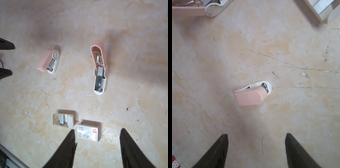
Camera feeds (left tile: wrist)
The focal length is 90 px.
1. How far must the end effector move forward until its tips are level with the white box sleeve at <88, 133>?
About 8.6 cm.
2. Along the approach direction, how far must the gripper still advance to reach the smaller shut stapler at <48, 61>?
About 18.6 cm.
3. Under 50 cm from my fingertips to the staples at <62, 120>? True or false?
True.
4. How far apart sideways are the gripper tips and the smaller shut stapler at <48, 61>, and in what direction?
Left by 12.5 cm.
